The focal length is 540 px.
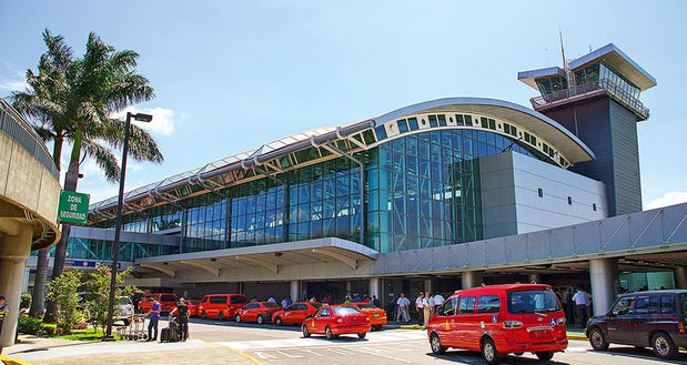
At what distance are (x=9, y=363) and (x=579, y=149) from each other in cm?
4529

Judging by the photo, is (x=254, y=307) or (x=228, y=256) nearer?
(x=254, y=307)

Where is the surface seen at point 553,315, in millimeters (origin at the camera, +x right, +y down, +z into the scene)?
(4884, 3101, 12484)

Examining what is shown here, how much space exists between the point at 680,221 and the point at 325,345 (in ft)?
44.0

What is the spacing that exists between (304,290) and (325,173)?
29.0 ft

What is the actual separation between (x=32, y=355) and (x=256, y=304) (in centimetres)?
1838

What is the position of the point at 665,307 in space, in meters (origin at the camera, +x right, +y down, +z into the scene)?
(8.29, 3.23, 13.80)

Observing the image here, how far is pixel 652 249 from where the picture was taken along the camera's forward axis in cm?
2009

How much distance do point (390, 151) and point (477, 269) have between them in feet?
36.1

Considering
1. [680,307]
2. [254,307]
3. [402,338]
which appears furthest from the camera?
[254,307]

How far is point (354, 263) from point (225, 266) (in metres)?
15.7

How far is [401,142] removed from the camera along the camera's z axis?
3647cm

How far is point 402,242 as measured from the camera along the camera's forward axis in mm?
34812

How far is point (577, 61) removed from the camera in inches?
2023

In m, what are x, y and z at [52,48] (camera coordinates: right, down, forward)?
(-14.98, -6.92, 27.62)

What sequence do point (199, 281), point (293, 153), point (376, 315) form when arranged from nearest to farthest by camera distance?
1. point (376, 315)
2. point (293, 153)
3. point (199, 281)

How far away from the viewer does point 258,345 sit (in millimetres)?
18203

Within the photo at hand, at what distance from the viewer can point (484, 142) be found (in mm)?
42469

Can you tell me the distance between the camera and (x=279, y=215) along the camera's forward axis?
134 ft

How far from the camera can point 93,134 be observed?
27875 mm

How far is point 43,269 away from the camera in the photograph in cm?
2500

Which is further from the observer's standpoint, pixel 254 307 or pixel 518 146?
pixel 518 146

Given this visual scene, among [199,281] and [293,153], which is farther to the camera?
[199,281]
